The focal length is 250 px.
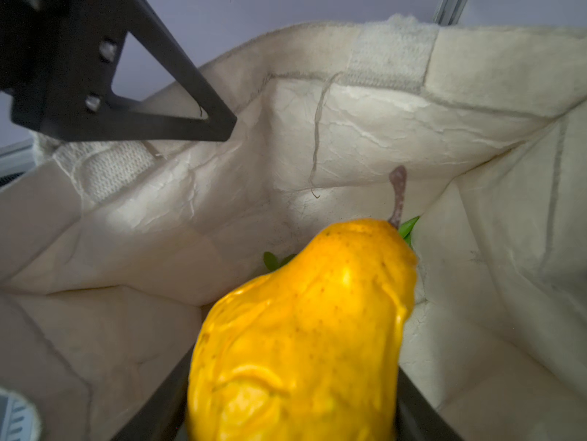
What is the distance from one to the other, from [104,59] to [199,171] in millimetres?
70

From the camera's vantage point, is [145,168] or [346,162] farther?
[346,162]

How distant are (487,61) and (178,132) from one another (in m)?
0.146

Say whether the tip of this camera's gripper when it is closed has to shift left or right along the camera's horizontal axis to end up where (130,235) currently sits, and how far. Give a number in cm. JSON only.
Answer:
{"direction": "left", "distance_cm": 9.5}

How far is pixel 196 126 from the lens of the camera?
13.5cm

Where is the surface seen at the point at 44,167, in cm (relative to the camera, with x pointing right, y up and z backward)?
(-12.1, 2.4, -11.4)

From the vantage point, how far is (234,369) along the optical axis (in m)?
0.057

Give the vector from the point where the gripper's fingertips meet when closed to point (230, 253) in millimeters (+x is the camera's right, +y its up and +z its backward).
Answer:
(-66, 13, -183)

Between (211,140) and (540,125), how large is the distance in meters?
0.159

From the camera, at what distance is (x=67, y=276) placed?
137 millimetres

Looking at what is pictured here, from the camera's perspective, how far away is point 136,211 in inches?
5.63

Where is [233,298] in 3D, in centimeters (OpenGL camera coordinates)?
(-1.8, -2.2, -7.4)

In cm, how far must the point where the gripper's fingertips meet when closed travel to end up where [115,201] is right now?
12.0

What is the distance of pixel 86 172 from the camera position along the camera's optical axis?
0.124m

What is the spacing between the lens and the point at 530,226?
12.2 cm

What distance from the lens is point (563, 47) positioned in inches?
3.55

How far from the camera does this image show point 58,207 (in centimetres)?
12.1

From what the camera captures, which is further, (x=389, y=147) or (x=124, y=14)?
(x=389, y=147)

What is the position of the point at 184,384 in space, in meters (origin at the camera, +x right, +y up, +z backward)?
(-0.028, -0.038, -0.062)

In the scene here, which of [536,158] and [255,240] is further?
[255,240]

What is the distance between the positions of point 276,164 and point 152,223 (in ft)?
0.332

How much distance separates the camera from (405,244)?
0.078m

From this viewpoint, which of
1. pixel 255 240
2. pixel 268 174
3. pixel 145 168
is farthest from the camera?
pixel 255 240

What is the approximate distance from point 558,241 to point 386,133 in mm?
89

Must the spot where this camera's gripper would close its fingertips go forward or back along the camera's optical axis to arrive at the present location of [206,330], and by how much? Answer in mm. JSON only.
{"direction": "back", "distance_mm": 27}

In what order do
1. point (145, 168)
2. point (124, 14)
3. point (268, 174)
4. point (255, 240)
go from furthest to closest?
point (255, 240), point (268, 174), point (145, 168), point (124, 14)
